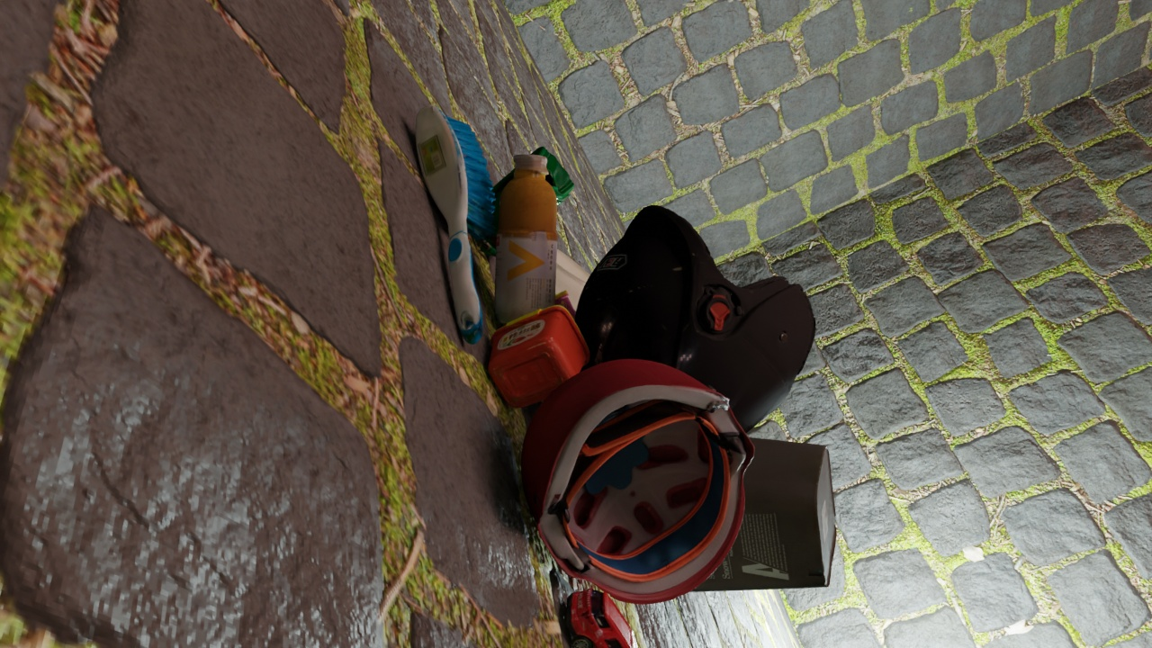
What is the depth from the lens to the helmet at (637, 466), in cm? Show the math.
Edges: (637, 359), (637, 603)
Actual span across the line of sight: about 22.9 cm
Span in the image = 603 - 359 = 244 px
Focal length: about 830 px
Depth = focal length * actual span / span in the image = 830 * 22.9 / 244 = 77.9 cm
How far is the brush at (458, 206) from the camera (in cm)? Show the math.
Edges: (428, 107), (481, 339)
Actual span across the line of sight: about 25.2 cm
Span in the image = sqrt((481 - 428)^2 + (339 - 107)^2) = 238 px
Depth = focal length * actual span / span in the image = 830 * 25.2 / 238 = 87.9 cm
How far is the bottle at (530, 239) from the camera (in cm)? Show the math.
Edges: (529, 154), (522, 316)
Actual span across the line of sight: about 18.0 cm
Span in the image = sqrt((529 - 522)^2 + (316 - 154)^2) = 162 px
Depth = focal length * actual span / span in the image = 830 * 18.0 / 162 = 92.2 cm
